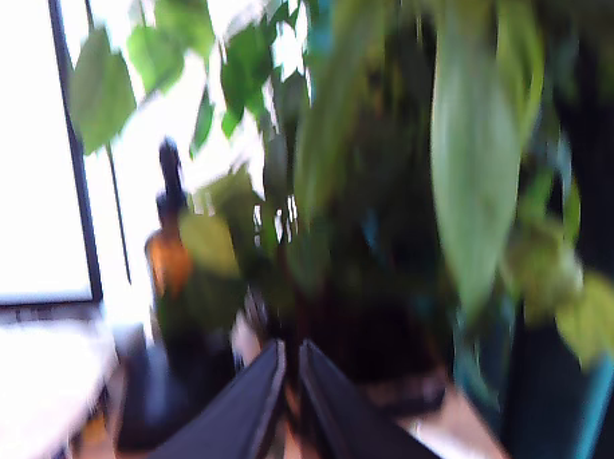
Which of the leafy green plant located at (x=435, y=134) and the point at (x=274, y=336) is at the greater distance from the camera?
The point at (x=274, y=336), by depth.
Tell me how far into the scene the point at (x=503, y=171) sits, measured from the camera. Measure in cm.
The depth is 17.4 cm.
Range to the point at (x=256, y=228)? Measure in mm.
The depth is 381 mm.
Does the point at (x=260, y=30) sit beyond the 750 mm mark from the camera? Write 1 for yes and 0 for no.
0
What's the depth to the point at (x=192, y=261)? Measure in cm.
Approximately 40.2 cm.
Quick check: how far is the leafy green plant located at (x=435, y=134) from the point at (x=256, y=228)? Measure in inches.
Looks like 9.1 in.
